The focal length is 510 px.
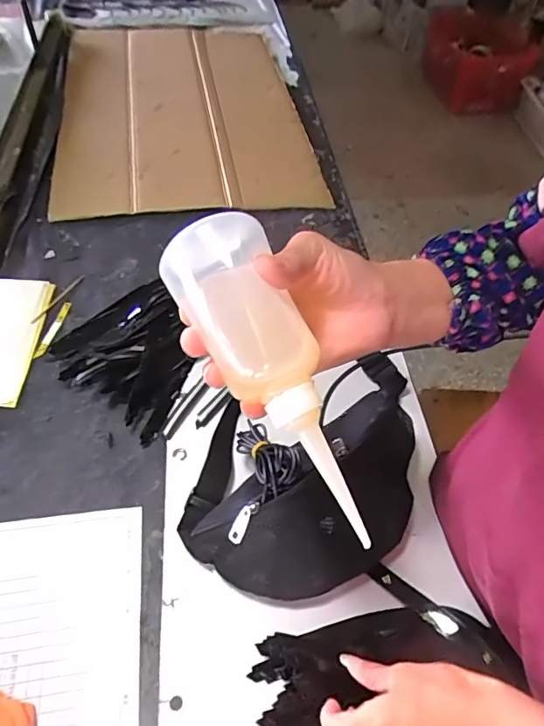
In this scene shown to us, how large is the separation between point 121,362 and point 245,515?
0.278 meters

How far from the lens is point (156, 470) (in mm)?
583

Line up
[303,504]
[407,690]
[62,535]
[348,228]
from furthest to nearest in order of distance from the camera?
[348,228]
[62,535]
[303,504]
[407,690]

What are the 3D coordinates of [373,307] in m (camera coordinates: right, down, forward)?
(0.062, -0.034, 0.307)

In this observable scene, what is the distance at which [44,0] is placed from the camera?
78.81 inches

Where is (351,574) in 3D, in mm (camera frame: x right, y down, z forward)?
(77, 204, 489)

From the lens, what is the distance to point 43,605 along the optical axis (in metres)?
0.490

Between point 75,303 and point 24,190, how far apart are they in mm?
364

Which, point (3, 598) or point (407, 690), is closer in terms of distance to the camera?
point (407, 690)

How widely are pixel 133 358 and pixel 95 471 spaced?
0.478ft

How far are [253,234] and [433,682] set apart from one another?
0.347 metres

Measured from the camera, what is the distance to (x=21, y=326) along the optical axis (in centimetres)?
71.1

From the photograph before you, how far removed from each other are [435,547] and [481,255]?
327mm

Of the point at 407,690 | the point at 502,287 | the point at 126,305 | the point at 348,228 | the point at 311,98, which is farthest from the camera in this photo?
the point at 311,98

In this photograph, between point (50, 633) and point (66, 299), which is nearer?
point (50, 633)

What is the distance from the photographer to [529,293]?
35.1 cm

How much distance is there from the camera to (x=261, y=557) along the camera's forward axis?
0.465 m

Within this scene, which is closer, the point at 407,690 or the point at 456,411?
the point at 407,690

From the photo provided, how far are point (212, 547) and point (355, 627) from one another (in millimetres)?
151

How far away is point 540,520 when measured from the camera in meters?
0.312

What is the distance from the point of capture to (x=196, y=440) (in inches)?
23.59

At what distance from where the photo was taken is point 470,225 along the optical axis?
2620mm

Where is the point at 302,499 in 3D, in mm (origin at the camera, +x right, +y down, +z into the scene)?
(27, 123, 454)
